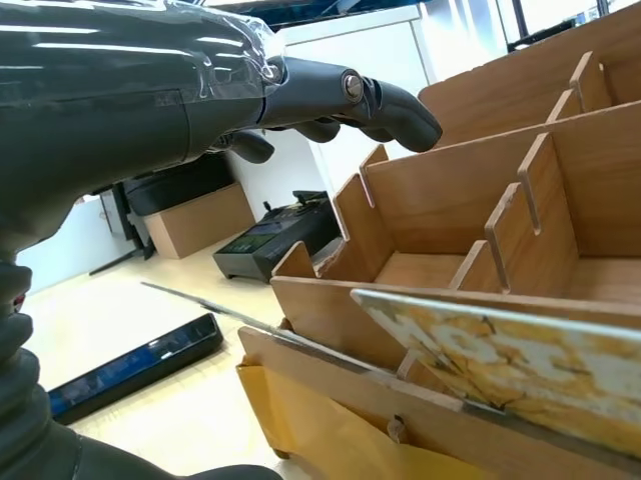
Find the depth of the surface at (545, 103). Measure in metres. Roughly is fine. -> 0.19 m
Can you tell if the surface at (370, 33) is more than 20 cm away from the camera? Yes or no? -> yes
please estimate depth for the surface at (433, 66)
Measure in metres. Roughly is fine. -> 0.52 m
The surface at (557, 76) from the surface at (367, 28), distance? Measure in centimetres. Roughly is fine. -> 33 cm
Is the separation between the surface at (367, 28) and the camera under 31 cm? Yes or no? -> no
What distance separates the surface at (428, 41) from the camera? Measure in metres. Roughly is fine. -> 0.52 m
